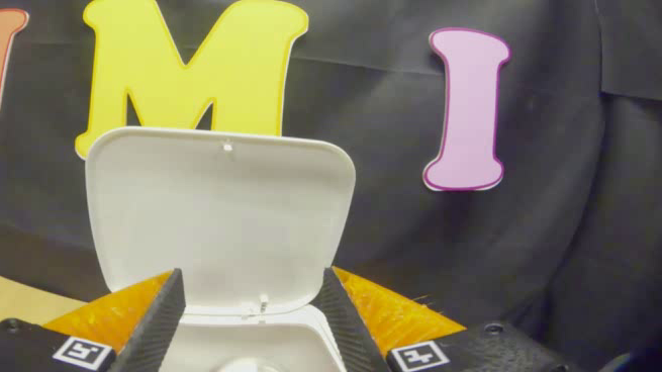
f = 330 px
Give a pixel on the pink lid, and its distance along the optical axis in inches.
I can't tell, because I don't see any pink lid.
Has the lid at pixel column 220, row 217 got more than 5.5 inches of space between it and the camera? Return a boolean.
true
Which is at less depth: the surface at column 24, row 304 or the surface at column 199, row 151?
the surface at column 199, row 151
how far is it the surface at column 334, row 165 to the surface at column 299, row 282
Roughly is fine.
5 inches
